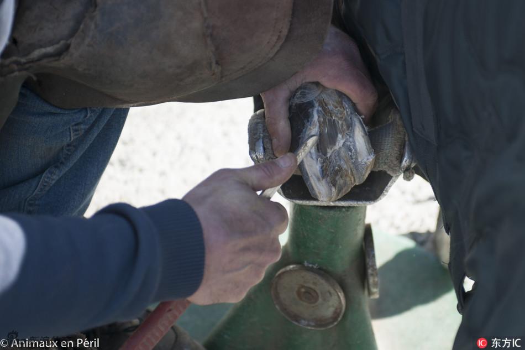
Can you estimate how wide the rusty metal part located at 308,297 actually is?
7.0 cm
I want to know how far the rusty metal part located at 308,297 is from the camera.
86.9 cm
